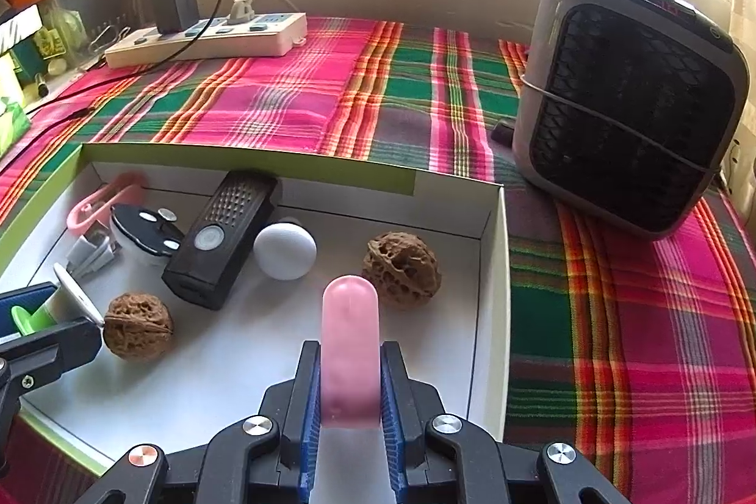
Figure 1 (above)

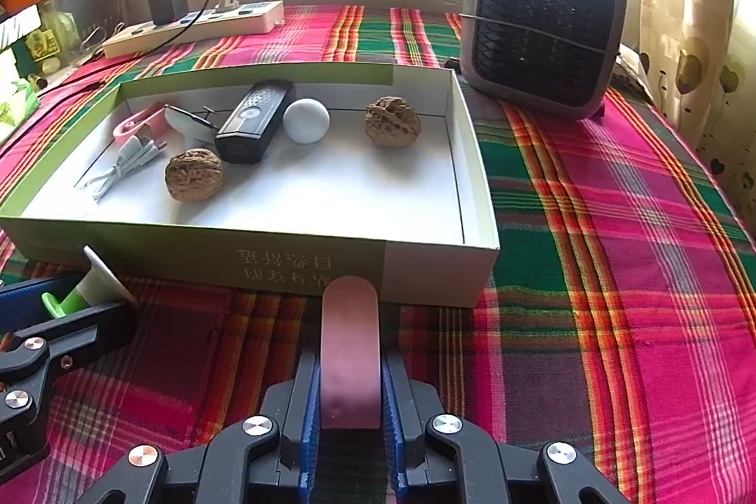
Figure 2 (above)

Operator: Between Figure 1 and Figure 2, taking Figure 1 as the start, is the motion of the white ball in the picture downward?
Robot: no
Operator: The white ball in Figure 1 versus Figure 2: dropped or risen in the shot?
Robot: dropped
